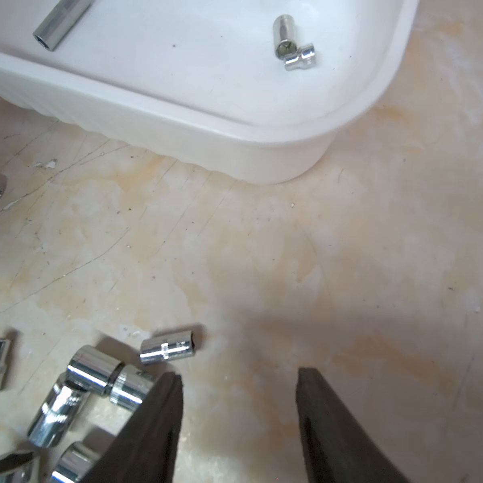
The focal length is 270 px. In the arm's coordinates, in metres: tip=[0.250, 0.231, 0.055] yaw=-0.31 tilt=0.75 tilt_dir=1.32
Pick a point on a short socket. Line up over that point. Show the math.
Short socket: pixel (133, 384)
Spot straight below the gripper: (242, 370)
Error right in the image ≈ -0.052 m
Error up in the image ≈ -0.006 m
Image right, in the arm's axes = (cos(yaw), sin(yaw)) = (cos(-0.31), sin(-0.31)) = (0.952, -0.305)
Image up, in the arm's axes = (-sin(yaw), cos(yaw)) = (0.305, 0.952)
Move = error right * image right + error up * image up = -0.052 * (0.952, -0.305) + (-0.006) * (0.305, 0.952) = (-0.051, 0.010) m
Goal = tip + move = (0.250, 0.231) + (-0.051, 0.010) = (0.199, 0.241) m
Length of the move = sqrt((-0.051)^2 + 0.010^2) = 0.052 m
Lined up already (within 0.02 m)? 0.052 >= 0.02, so no
